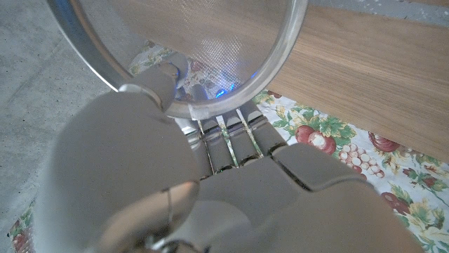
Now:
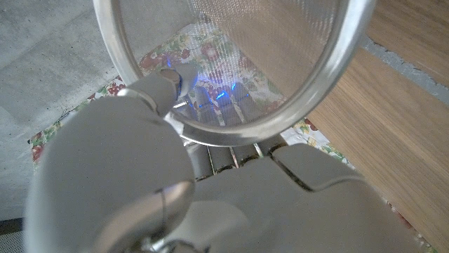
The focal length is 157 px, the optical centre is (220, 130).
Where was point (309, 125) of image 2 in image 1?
[272, 95]
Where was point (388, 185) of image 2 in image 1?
[359, 115]
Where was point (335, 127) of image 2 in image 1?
[292, 84]
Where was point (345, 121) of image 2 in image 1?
[296, 74]
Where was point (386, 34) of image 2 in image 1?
out of view
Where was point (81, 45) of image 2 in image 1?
[33, 114]
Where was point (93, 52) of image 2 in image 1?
[49, 117]
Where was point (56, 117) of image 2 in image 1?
[32, 197]
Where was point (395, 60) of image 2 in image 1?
out of view
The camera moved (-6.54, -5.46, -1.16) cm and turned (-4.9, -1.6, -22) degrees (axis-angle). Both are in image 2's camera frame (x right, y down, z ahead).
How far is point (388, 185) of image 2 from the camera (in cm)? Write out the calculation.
Match in image 1: (359, 115)
Lens distortion: small, but non-square pixels can throw off triangulation
Depth by eye ≈ 36.6 cm
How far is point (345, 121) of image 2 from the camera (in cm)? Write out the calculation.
Match in image 1: (296, 74)
Lens distortion: small, but non-square pixels can throw off triangulation
Depth by eye ≈ 36.7 cm
